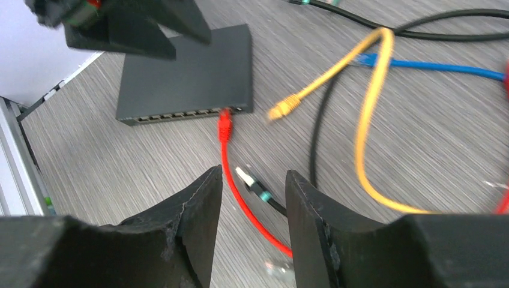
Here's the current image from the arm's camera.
**Question:** How far is the yellow plug laterally from where the fingertips are? Reply in plain English.
**Answer:** Close to 33 mm right.

**Question:** Determine the axial distance between the fingertips and the yellow plug. Reply in plain English.
**Answer:** Around 119 mm forward.

